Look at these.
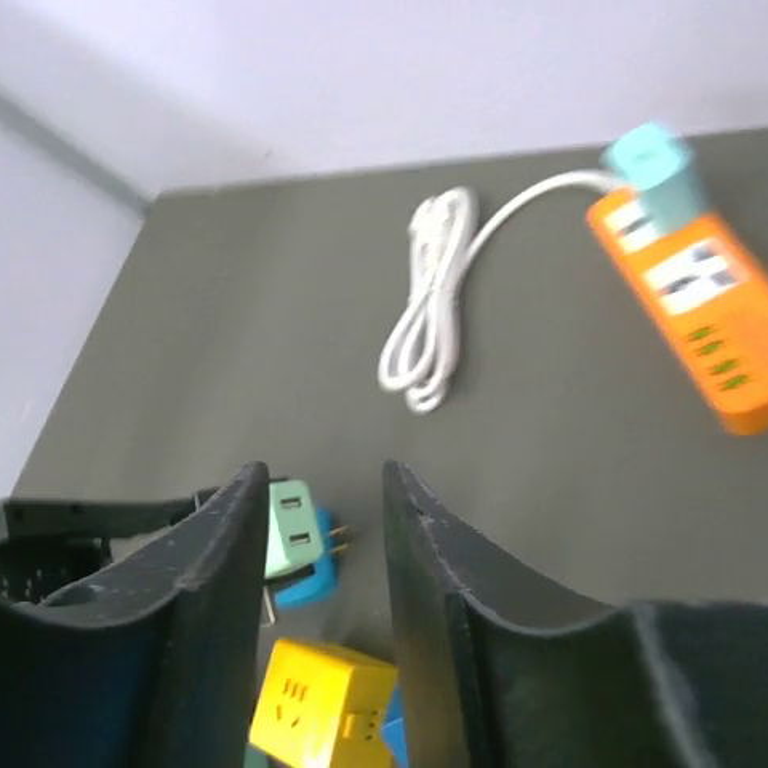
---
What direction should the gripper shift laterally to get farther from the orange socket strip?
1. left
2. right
1
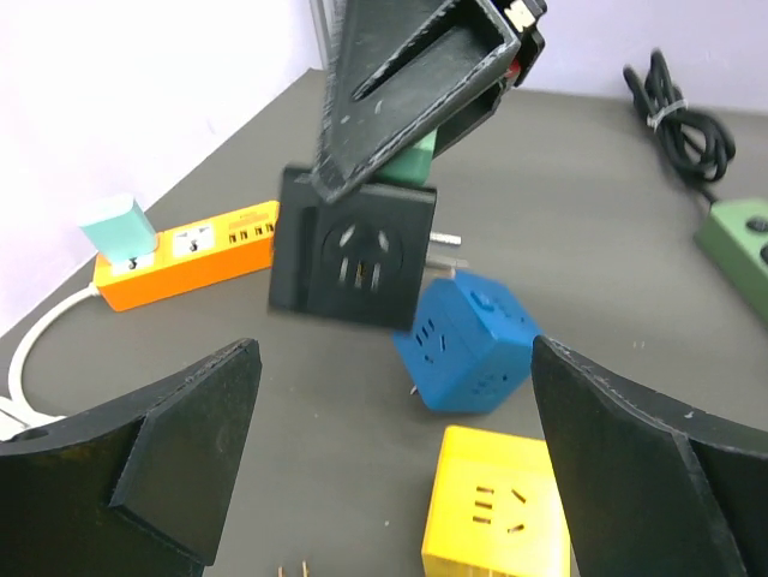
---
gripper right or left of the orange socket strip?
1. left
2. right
2
